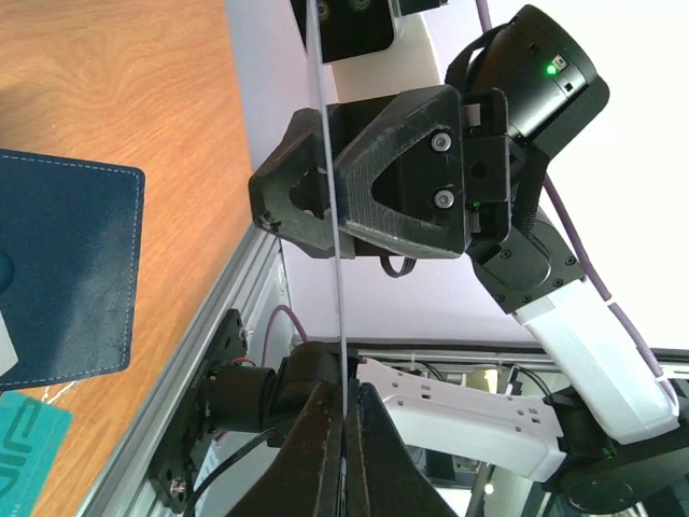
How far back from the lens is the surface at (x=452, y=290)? Approx. 700 mm
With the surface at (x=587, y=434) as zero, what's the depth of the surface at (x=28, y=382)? Approx. -183 mm
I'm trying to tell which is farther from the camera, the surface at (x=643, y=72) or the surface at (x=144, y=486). The surface at (x=643, y=72)
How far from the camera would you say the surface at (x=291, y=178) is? Approx. 136 mm
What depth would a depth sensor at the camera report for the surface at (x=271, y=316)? Approx. 644 mm
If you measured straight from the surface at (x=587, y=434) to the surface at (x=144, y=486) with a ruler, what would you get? Approx. 371 mm
